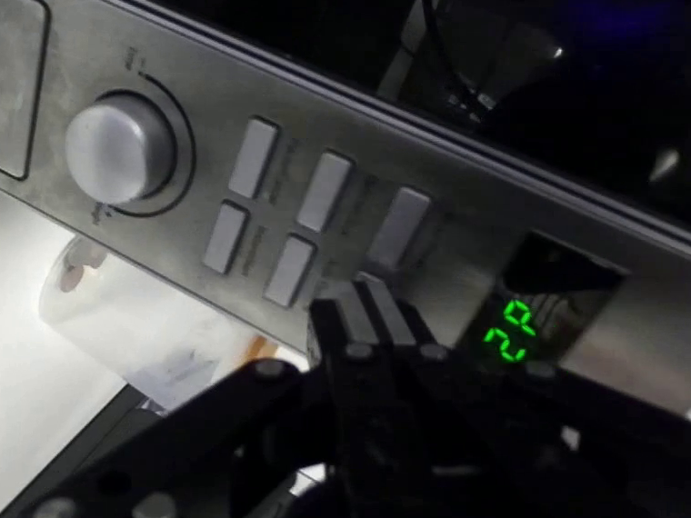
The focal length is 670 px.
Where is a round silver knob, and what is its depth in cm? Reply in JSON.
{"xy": [118, 149], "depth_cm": 19.8}
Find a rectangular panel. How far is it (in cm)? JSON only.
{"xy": [5, 80], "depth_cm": 22.3}
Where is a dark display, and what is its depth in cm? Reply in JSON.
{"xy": [529, 288], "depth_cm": 17.2}
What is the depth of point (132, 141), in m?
0.20
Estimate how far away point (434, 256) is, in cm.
17.9
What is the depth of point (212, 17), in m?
0.19
